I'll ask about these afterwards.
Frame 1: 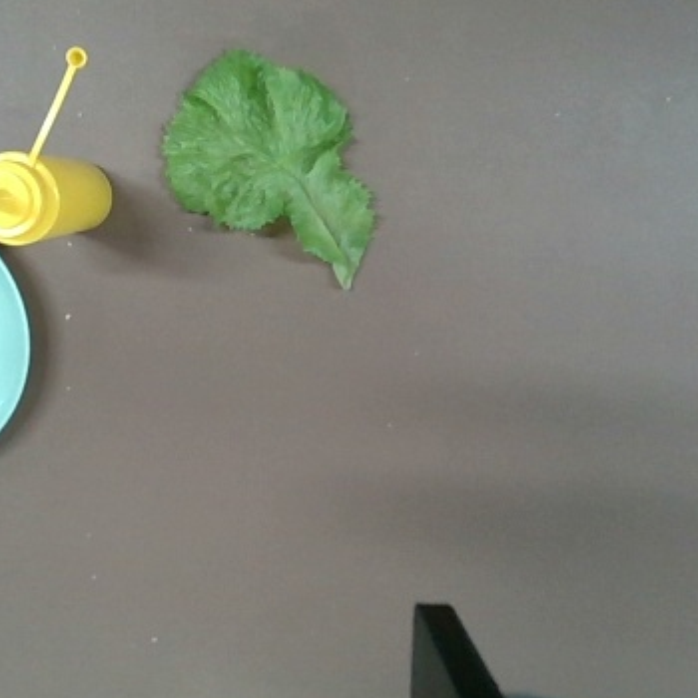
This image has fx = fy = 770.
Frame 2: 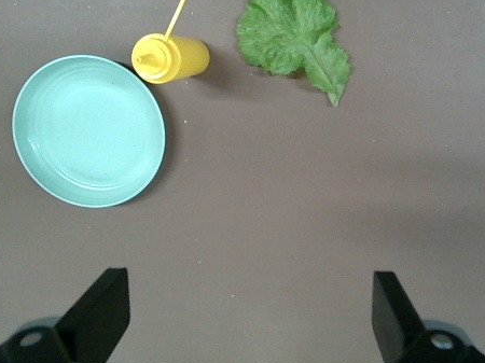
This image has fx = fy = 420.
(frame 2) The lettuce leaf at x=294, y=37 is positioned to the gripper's right.
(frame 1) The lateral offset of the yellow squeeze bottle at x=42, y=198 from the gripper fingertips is 88 mm to the left.
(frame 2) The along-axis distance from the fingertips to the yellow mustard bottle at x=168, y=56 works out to 238 mm.
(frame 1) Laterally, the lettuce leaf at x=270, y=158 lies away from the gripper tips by 31 mm to the right.
